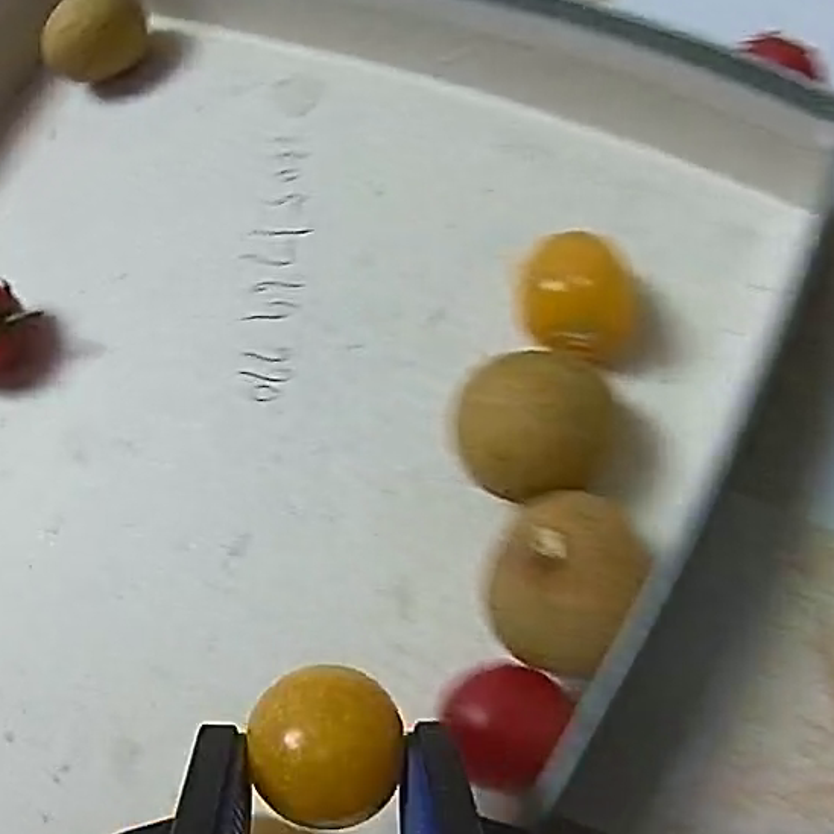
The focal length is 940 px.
[request] If a spotlight crossed the photo starting at the right edge, would it light the tray @ x=228, y=494 before or after lighting the centre?
[reply] after
[request] Which side edge of the image, right or left, would the tray @ x=228, y=494 reach first if pushed sideways along the shortest route out?
[reply] left
